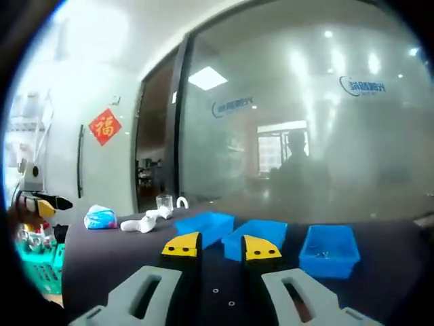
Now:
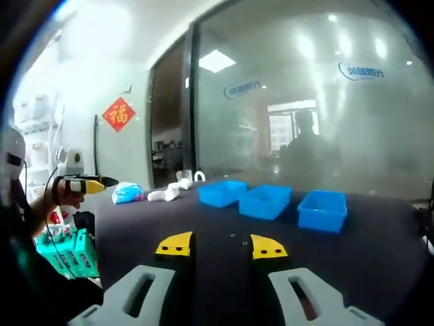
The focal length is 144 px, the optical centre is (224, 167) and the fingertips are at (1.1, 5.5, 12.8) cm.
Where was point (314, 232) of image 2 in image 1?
[318, 277]
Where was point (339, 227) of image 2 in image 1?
[348, 273]
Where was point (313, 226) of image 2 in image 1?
[318, 273]
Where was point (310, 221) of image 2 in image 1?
[314, 268]
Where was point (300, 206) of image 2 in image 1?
[302, 252]
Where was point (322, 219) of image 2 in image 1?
[328, 266]
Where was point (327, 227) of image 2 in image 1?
[334, 274]
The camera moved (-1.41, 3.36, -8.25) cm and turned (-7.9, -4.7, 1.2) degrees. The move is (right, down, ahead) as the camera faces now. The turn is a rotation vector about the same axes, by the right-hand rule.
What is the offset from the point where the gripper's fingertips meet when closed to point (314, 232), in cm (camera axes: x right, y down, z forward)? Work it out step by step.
In image 1: (318, 277)
Lens distortion: too large to triangulate
Estimated depth ≈ 24.9 cm
Right of the camera ≈ 19.7 cm
Down from the camera ≈ 14.4 cm
Offset = (right, down, depth) - fingertips = (19.7, 14.4, 24.9) - (1.1, 5.5, 12.8) = (18.6, 8.9, 12.1) cm
Would the fingertips close on that exact spot? no
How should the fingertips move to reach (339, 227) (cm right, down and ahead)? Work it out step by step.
In image 1: (348, 273)
Lens distortion: too large to triangulate
Estimated depth ≈ 21.6 cm
Right of the camera ≈ 24.7 cm
Down from the camera ≈ 13.0 cm
Offset = (right, down, depth) - fingertips = (24.7, 13.0, 21.6) - (1.1, 5.5, 12.8) = (23.6, 7.5, 8.8) cm
Would the fingertips close on that exact spot? no
